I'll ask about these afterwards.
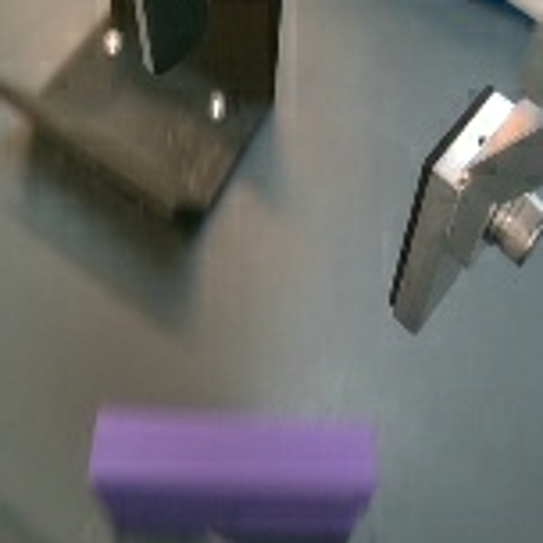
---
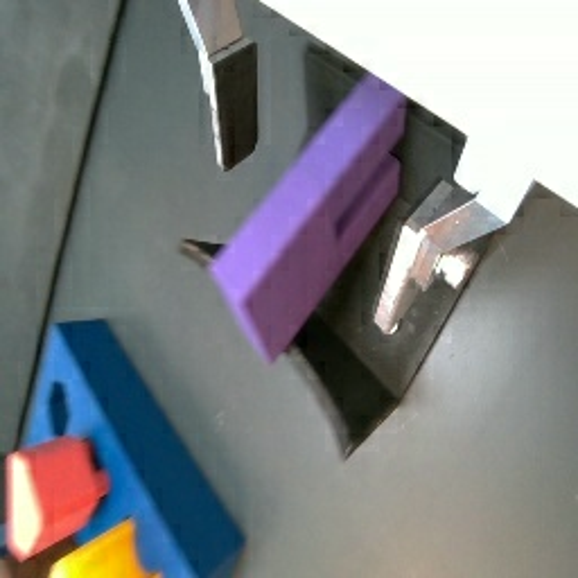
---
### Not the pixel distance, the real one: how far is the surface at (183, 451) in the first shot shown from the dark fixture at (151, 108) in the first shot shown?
17.8 cm

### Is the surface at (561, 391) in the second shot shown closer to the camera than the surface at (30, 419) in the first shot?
Yes

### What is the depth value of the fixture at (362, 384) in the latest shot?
18.4 cm

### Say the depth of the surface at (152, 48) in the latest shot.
32.7 cm

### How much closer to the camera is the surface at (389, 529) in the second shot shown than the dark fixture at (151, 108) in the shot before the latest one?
11.7 cm

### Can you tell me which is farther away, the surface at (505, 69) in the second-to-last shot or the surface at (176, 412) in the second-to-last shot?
The surface at (505, 69) in the second-to-last shot

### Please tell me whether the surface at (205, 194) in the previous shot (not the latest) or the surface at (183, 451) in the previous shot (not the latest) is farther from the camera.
The surface at (205, 194) in the previous shot (not the latest)

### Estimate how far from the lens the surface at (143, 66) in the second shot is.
33.4 cm

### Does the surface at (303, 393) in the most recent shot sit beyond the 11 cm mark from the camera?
Yes

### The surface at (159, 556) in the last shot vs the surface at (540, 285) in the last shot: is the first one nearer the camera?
No

